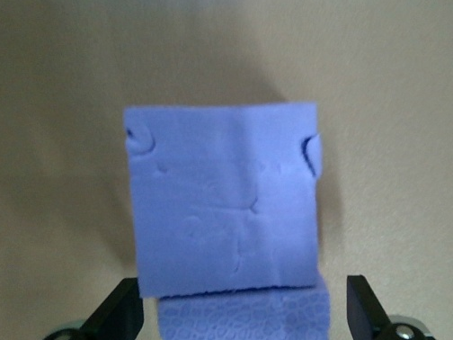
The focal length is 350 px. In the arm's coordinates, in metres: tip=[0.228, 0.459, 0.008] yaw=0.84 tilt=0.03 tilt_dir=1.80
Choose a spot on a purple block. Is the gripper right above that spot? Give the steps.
Purple block: pixel (272, 327)
Going straight down, the gripper lands at: (245, 282)
Gap right in the picture ≈ 0.011 m
Gap up in the picture ≈ 0.006 m (measured in the arm's xy plane; from this camera angle, the point appears below the landing spot)
Picture right, in the arm's axes = (cos(yaw), sin(yaw)) = (cos(0.84), sin(0.84)) = (0.667, 0.745)
Picture up, in the arm's axes = (-sin(yaw), cos(yaw)) = (-0.745, 0.667)
Move = gap right × picture right + gap up × picture up = 0.011 × (0.667, 0.745) + 0.006 × (-0.745, 0.667) = (0.003, 0.012) m
New position = tip + move = (0.228, 0.459) + (0.003, 0.012) = (0.231, 0.471) m
Distance to move = √(0.003² + 0.012²) = 0.012 m
Lined up (within 0.02 m)? 0.012 < 0.02, so yes
